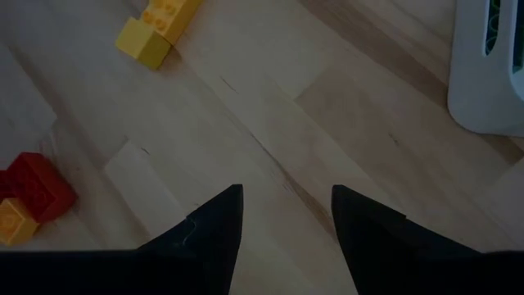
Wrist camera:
- What's the hand-relative offset to the small yellow cube seen at (x=19, y=225)? Answer in cm.
- 24.0 cm left, 9.8 cm down, 10.9 cm forward
- Does the end effector need a leftward or rightward shift to align with the red block seen at (x=42, y=189)?
- left
- Suppose you drive the end effector forward by 7.6 cm. Would you still come up short of the red block seen at (x=42, y=189)?
- yes
